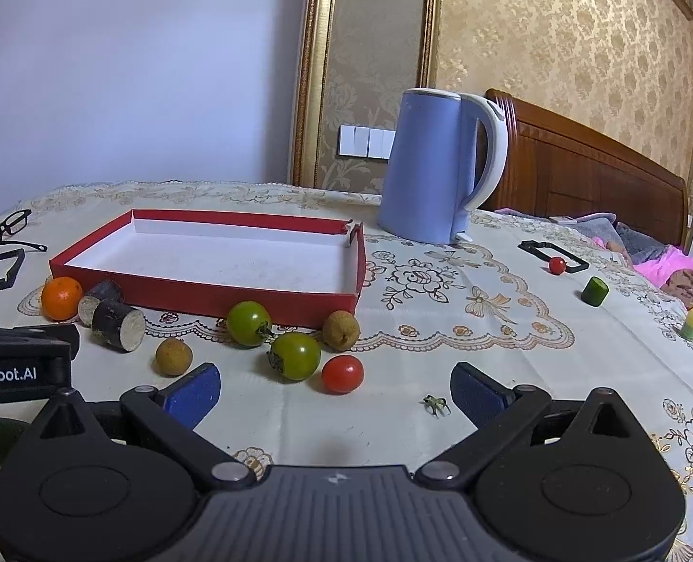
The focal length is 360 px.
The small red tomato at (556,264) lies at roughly 467 millimeters from the camera.
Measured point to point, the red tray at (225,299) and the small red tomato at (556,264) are 453 millimeters apart.
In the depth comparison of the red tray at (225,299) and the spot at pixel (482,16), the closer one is the red tray at (225,299).
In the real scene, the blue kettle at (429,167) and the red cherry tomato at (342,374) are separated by 360 millimeters, point to point.
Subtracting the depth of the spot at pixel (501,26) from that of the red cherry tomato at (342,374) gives -716 millimeters.
